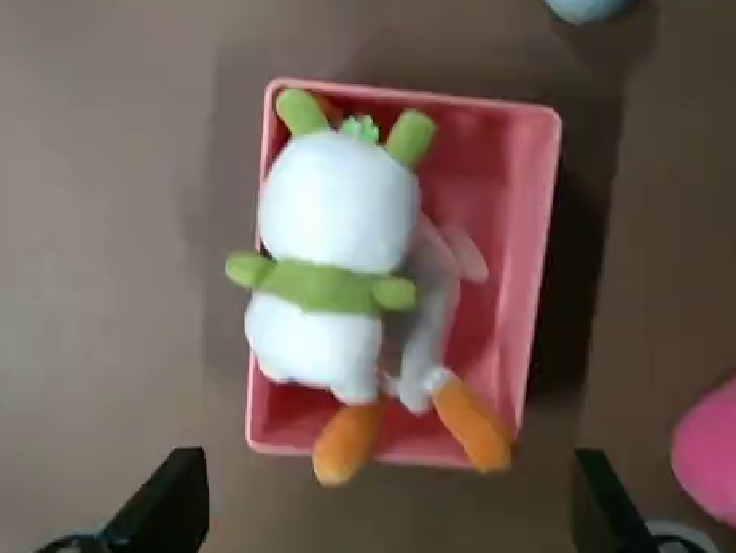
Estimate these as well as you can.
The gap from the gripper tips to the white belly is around 0.323 meters.
